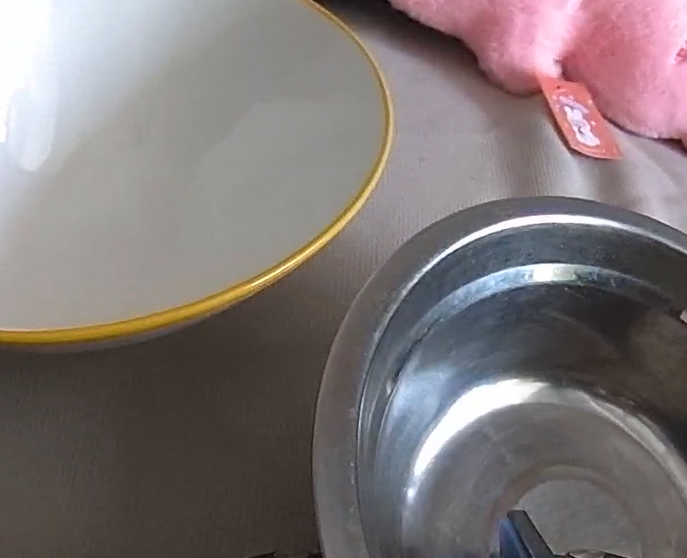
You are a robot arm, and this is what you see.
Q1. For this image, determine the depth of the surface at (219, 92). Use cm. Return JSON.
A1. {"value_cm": 19.8}

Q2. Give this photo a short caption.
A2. Two bowls and a pink plush

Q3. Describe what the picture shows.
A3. A white bowl with a yellow rim and a shiny metal bowl sit on a greyish-beige cloth, with part of a fuzzy pink plush at the top right.

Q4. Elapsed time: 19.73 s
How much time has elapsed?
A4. The elapsed time is 19.73 seconds.

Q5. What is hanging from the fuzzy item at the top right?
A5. A reddish-orange tag

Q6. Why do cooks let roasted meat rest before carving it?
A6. Resting helps the meat hold on to its juices when it is cut.

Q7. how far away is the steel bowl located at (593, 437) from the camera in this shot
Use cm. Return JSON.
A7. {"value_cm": 17.3}

